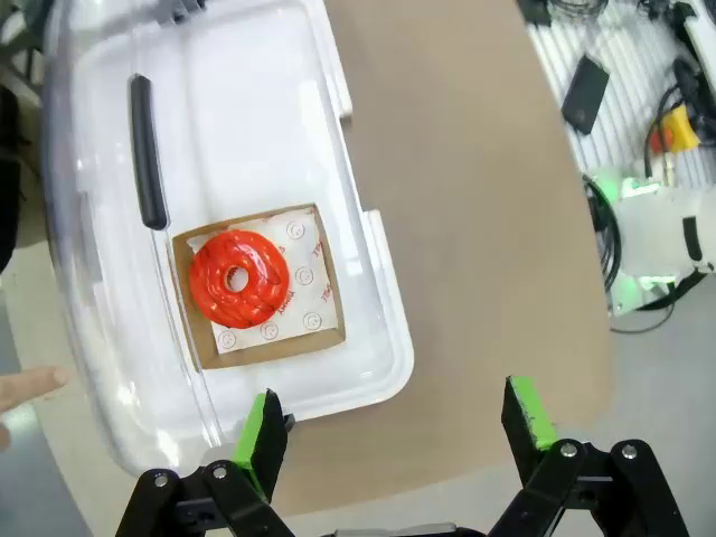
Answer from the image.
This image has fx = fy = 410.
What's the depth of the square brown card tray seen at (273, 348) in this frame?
381mm
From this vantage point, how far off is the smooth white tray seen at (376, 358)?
392mm
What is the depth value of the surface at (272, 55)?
382mm
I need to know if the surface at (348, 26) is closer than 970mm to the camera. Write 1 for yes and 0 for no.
1
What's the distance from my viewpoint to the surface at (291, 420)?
366mm
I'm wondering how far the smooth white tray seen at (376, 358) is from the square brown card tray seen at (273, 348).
101mm
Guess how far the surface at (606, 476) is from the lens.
83mm
